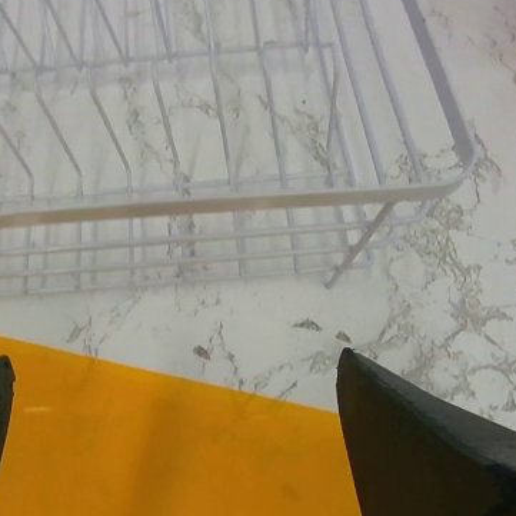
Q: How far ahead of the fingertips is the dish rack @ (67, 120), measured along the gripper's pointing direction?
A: ~10.4 in
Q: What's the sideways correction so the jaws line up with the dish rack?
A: 3.0 in left
